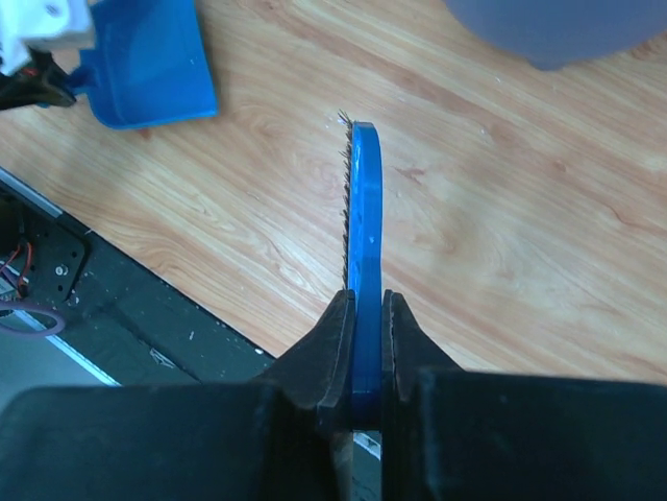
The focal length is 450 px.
Between the spot at pixel (493, 324) and the spot at pixel (162, 320), the object deeper in the scene is the spot at pixel (162, 320).
Depth comparison of the spot at pixel (361, 312) and the spot at pixel (16, 235): the farther is the spot at pixel (16, 235).
The distance between the lens and the spot at pixel (238, 301) is 42 cm.
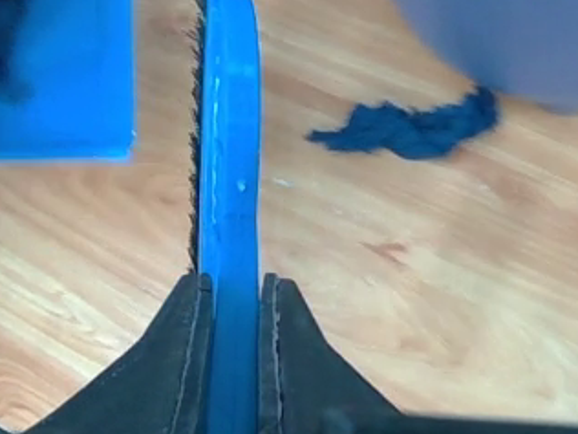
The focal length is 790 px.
Between the spot at pixel (235, 303) and the spot at pixel (443, 337), the object deeper in the scene is the spot at pixel (443, 337).
Depth comparison of the spot at pixel (238, 74) and the spot at pixel (480, 88): the farther is the spot at pixel (480, 88).
The distance between the lens and the spot at pixel (319, 110) is 47 cm.
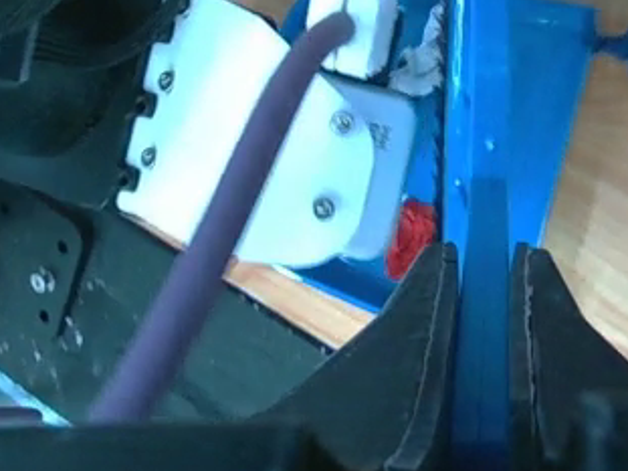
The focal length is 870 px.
Between the spot at pixel (5, 397) and the spot at pixel (346, 79), the object deeper in the scene is the spot at pixel (5, 397).
Depth comparison of the spot at pixel (297, 354) and the spot at pixel (382, 374): the farther is the spot at pixel (297, 354).
The distance between the lens and the spot at pixel (79, 302) is 46 cm.
